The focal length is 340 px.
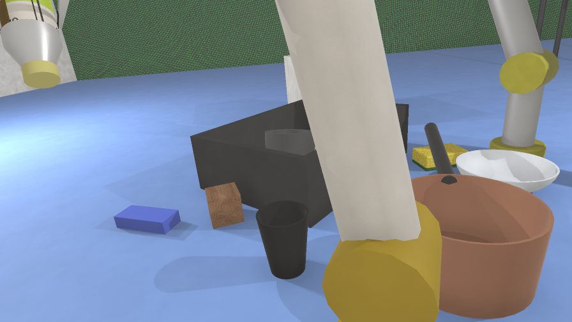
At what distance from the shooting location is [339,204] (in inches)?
9.32

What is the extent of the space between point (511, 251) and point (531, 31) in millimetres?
529

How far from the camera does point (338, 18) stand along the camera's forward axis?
0.19 m

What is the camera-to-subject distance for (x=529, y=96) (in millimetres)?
671

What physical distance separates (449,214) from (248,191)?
13.31 inches

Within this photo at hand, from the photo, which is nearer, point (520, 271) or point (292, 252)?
point (520, 271)

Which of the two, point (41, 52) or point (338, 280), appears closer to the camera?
point (338, 280)

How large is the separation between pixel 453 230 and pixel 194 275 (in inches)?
15.00

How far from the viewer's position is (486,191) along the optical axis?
45.9 cm

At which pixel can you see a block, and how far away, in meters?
[147,219], 0.584 meters

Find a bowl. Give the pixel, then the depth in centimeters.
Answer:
[509,168], 66.6 centimeters

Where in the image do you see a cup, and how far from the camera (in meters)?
[284,238], 0.413 meters

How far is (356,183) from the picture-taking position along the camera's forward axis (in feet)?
0.73

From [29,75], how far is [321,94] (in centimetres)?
28.7

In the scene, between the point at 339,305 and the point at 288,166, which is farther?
the point at 288,166

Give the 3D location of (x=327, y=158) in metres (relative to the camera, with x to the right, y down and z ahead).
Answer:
(0.028, -0.002, 0.227)

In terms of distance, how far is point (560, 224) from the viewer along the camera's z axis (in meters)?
0.50

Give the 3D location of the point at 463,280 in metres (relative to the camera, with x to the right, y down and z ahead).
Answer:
(0.182, 0.123, 0.348)

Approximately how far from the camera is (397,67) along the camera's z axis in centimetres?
238.2

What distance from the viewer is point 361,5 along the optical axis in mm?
196
